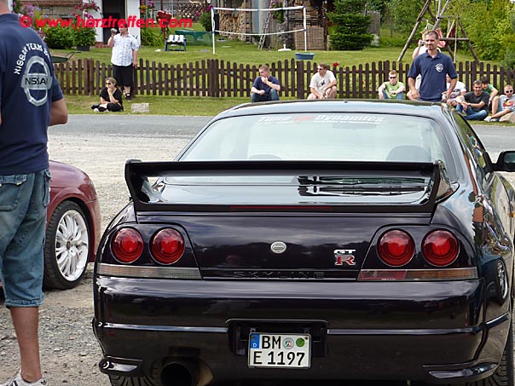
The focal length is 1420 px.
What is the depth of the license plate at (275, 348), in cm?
548.0
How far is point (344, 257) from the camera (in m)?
5.48
